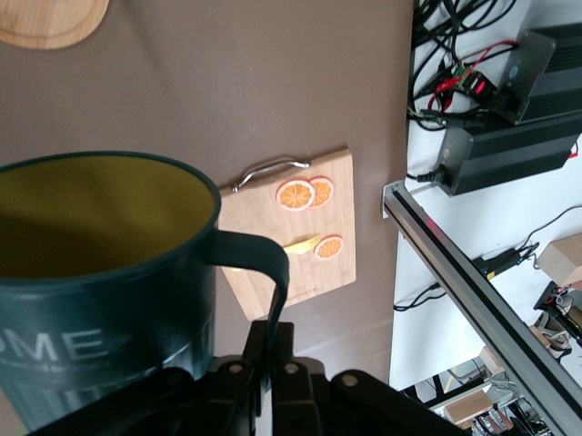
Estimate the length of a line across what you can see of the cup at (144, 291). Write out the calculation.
Real size ≈ 8.2 cm
Endpoints: (144, 154), (144, 376)
Size in the image = 376 - 154 = 222 px
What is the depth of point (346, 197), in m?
0.566
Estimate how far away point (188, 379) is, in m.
0.110
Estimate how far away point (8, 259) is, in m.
0.130
